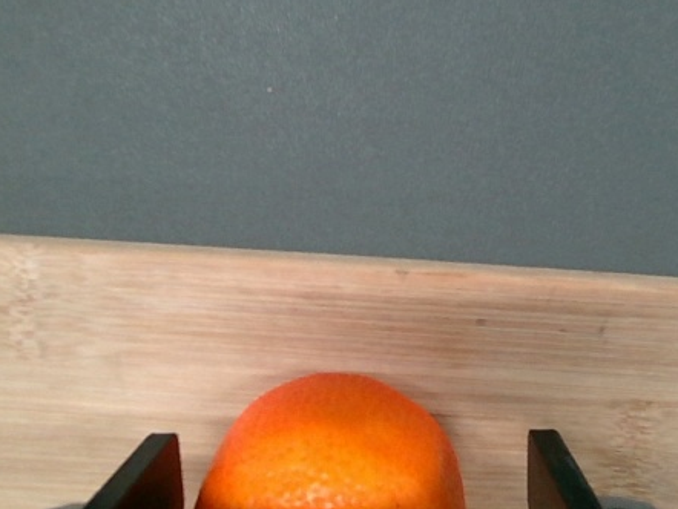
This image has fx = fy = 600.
**Less than 11 cm from the camera: is that where the spot at pixel x=402, y=394 is?**
no

**Less than 7 cm from the camera: is that where the spot at pixel x=640, y=34 is?**
no

**Less than 37 cm from the camera: is that where the board at x=359, y=330 is?**
yes

**Less than 11 cm from the camera: is that where the spot at pixel x=454, y=453 is?**
no

**Less than 41 cm from the camera: is that where the spot at pixel x=114, y=462 is?**
yes

**Less than 8 cm from the camera: is that where the spot at pixel x=465, y=446 is?**
no

**Say the depth of the spot at pixel x=224, y=154. I need it in centimeters. Number only.**
18.7

